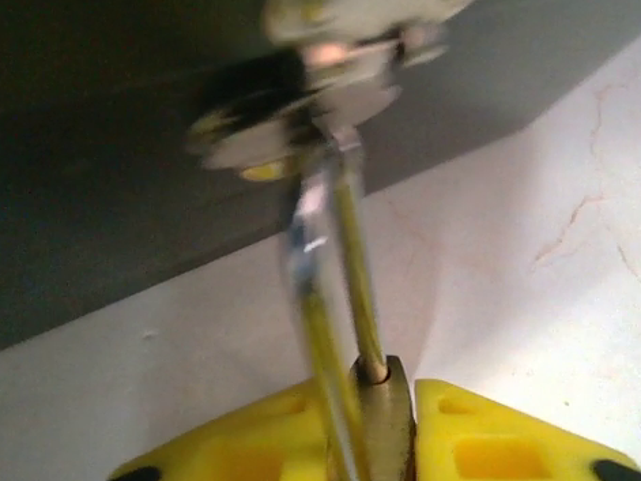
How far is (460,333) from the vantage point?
0.123 meters

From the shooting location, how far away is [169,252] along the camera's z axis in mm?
88

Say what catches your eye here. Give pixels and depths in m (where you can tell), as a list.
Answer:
- brass padlock (391, 386): 0.086 m
- shackle (319, 290)

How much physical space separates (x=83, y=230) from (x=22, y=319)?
0.028m

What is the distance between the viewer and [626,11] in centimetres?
8.5

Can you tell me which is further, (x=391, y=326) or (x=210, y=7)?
(x=391, y=326)

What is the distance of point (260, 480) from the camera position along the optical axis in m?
0.075

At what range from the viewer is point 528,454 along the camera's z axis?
0.070 meters

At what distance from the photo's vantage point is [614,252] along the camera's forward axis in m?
0.154

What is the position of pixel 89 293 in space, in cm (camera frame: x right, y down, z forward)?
(-3.6, 0.8, 8.7)

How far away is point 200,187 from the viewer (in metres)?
0.066

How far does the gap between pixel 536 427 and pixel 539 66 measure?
61mm

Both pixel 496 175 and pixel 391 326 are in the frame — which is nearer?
pixel 391 326

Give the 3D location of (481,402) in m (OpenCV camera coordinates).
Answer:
(0.024, 0.024, 0.080)

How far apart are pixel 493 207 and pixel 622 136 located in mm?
75

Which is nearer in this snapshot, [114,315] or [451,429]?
[451,429]

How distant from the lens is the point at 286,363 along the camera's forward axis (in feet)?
0.349
